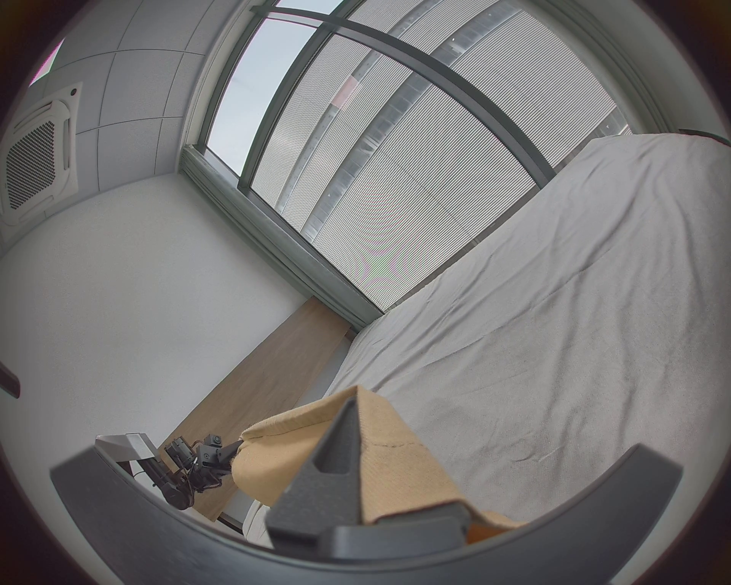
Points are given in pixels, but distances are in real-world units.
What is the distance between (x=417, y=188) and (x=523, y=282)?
2.817 ft

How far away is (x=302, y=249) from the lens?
1.384 metres

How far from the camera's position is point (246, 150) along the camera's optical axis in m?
1.321

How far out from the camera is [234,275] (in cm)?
129.2

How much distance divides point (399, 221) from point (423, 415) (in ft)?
3.531

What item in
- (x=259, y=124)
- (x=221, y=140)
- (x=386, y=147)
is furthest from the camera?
(x=221, y=140)

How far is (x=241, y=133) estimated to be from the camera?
125.1 centimetres

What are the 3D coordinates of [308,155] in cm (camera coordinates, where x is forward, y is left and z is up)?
(117.8, 39.8, 95.9)

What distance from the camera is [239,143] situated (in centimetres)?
130.6

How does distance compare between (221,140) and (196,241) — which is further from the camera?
(221,140)

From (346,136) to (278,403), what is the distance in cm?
162.2

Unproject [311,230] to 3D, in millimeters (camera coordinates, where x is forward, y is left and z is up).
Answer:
(1461, 419, 485)

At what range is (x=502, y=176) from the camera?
0.859 metres

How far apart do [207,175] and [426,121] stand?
1.769 metres

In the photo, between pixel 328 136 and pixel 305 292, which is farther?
pixel 305 292

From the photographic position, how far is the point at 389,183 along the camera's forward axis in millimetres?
1102

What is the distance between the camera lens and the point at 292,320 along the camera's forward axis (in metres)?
1.315

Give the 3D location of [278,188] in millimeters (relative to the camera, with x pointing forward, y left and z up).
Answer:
(1388, 690, 837)

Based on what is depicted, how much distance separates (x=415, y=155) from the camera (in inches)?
38.43

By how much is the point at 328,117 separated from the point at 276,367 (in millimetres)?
1596

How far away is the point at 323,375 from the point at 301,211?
1193 millimetres

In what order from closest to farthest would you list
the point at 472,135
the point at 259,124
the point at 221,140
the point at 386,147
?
the point at 472,135
the point at 386,147
the point at 259,124
the point at 221,140

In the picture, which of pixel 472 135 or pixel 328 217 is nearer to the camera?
pixel 472 135
